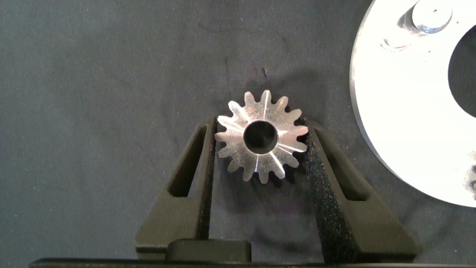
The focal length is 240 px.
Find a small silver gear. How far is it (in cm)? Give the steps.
Location: (258, 151)
Opposite edges: (259, 176), (263, 93)
Size in the image = sqrt((263 - 259)^2 + (176 - 93)^2) = 83 px
Actual size ≈ 4.0 cm
Depth = focal length * actual size / size in the image = 240 * 4.0 / 83 = 11.6 cm
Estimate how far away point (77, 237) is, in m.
0.15
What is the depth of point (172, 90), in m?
0.13
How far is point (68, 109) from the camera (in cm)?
13.7
